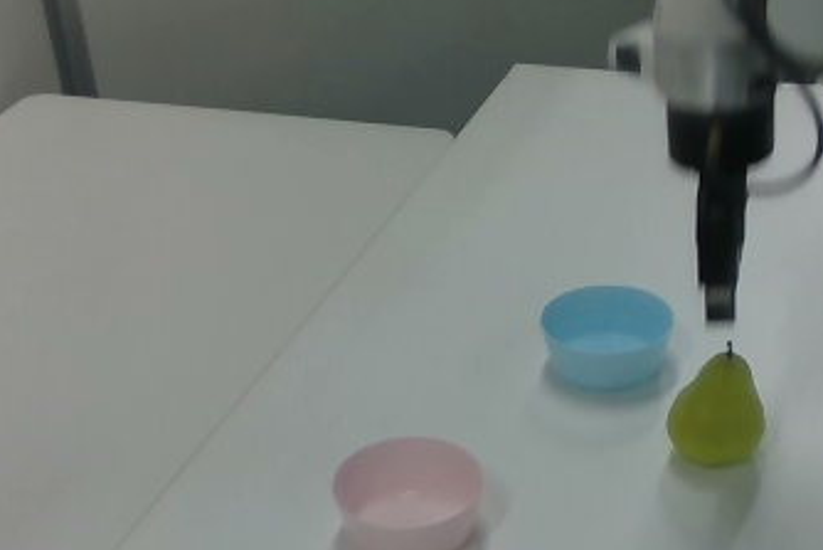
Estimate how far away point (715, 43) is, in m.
0.988
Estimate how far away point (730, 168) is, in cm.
104.7
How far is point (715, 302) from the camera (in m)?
1.089
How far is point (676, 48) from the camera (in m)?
1.004
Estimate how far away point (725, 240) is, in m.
1.043
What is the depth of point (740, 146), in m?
1.038
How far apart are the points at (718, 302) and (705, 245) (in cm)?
5.6
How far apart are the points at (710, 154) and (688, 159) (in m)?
0.018
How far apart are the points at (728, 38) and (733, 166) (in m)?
0.095
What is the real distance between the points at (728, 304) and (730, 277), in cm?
3.7
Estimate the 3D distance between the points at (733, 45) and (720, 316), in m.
0.199
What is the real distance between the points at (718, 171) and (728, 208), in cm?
3.2
